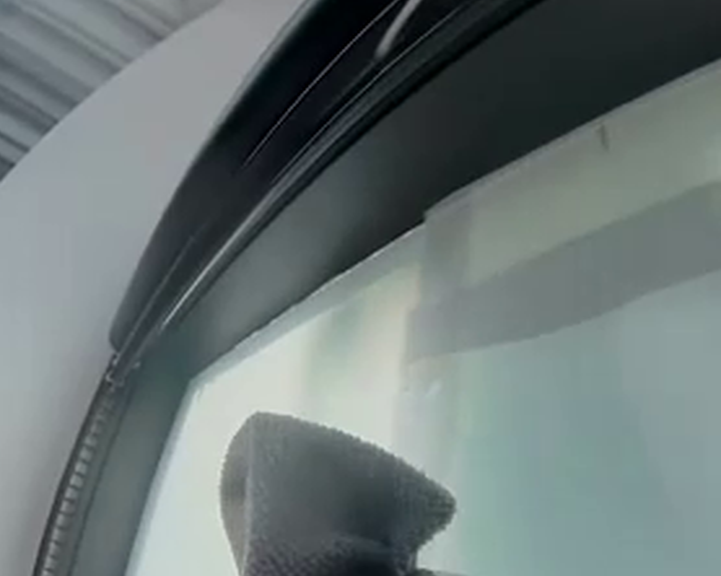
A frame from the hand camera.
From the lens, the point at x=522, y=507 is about eighty-eight millimetres away.
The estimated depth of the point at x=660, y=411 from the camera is seventy-six millimetres.
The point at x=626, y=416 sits eighty-two millimetres from the camera.
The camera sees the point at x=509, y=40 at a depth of one hundred twenty-nine millimetres.
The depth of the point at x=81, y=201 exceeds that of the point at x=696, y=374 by four hundred eighty-eight millimetres.
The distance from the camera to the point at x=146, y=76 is seven hundred twenty-six millimetres.
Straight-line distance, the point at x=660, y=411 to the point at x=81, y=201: seven hundred seventeen millimetres.
